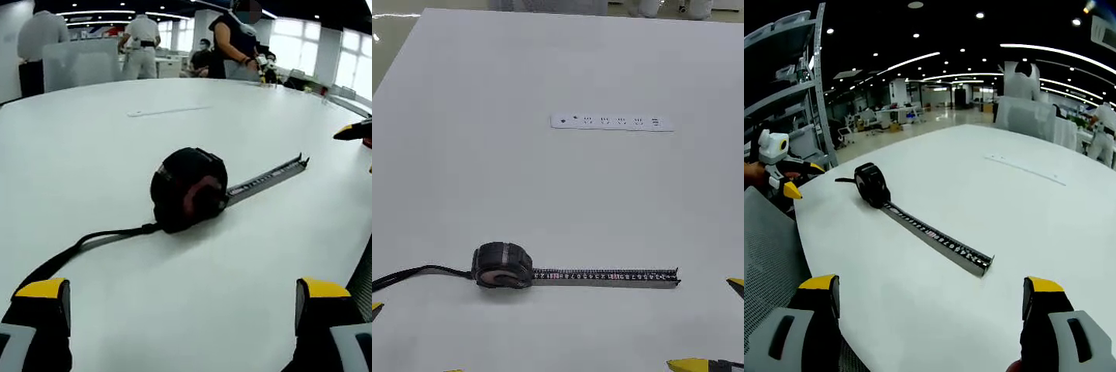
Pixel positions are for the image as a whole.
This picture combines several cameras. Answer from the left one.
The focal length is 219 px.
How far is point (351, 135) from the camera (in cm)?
29.8
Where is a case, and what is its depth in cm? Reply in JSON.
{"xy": [187, 187], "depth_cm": 20.7}
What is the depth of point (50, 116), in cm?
54.4
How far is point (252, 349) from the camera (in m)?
0.137
